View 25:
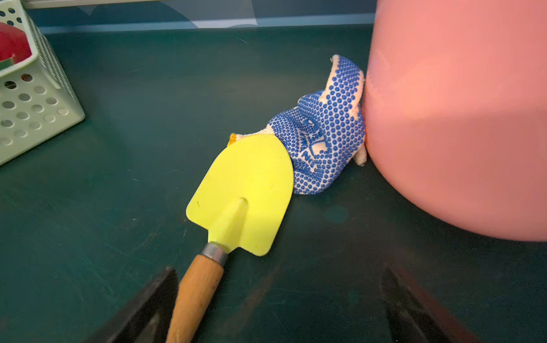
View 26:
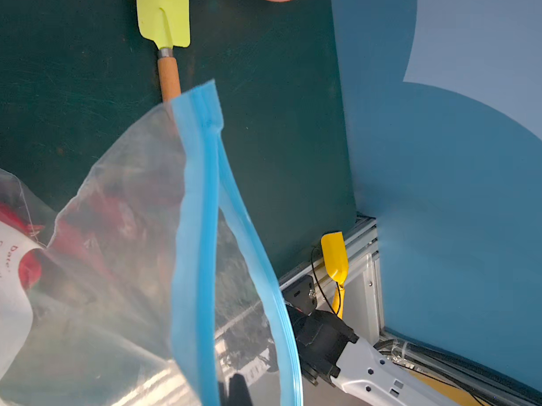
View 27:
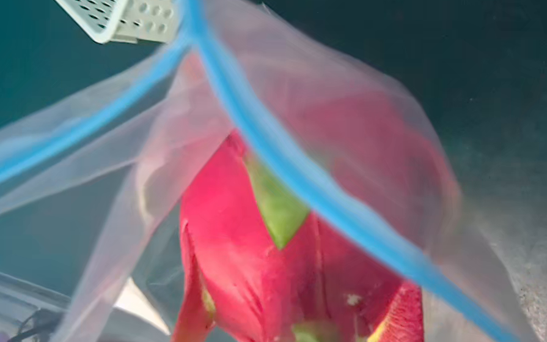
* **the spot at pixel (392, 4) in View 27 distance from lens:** 29.7 cm.
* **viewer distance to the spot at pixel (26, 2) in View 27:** 53.3 cm.
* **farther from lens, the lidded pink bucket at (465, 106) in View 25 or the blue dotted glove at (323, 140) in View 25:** The blue dotted glove.
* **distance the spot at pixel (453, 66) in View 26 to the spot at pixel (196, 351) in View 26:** 53.6 cm.
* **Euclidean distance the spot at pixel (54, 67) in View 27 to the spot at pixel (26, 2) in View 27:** 9.5 cm.
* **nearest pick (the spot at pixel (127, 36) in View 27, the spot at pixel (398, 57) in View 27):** The spot at pixel (398, 57) in View 27.
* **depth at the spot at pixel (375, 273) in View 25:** 15.9 cm.
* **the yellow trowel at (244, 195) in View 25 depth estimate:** 18.2 cm.
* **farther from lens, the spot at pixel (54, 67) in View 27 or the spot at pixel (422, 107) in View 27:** The spot at pixel (54, 67) in View 27.
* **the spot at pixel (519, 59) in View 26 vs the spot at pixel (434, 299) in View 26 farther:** The spot at pixel (434, 299) in View 26.
